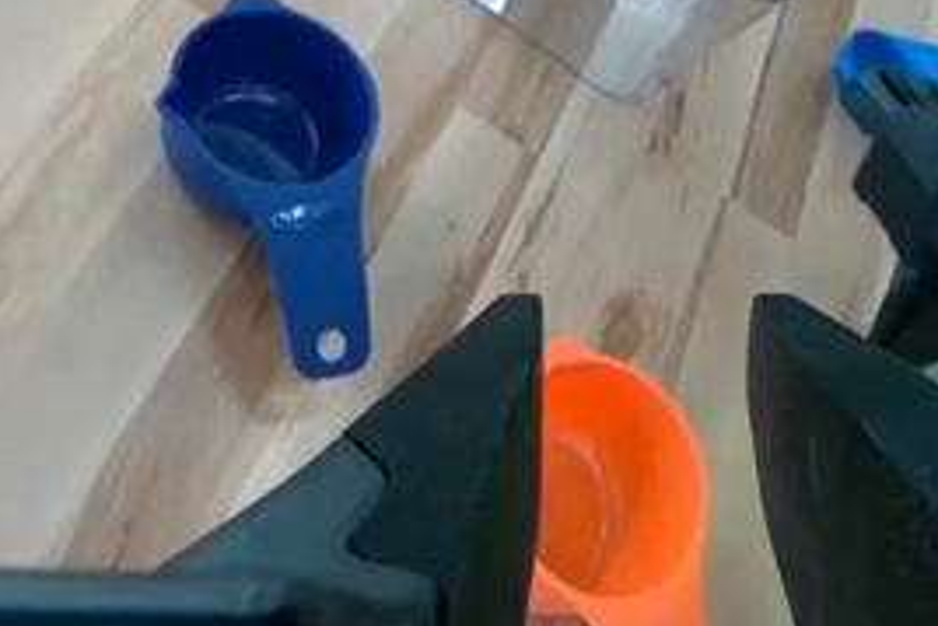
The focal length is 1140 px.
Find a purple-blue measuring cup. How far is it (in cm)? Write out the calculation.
Pixel: (264, 103)
Edges: (183, 183), (362, 183)
Apparent span = 362 - 183 = 179 px
Real span ≈ 6.4 cm
Depth = focal length * real span / apparent span = 1140 * 6.4 / 179 = 40.8 cm
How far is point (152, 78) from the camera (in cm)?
44.3
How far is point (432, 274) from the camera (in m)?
0.461
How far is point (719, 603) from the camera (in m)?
0.450
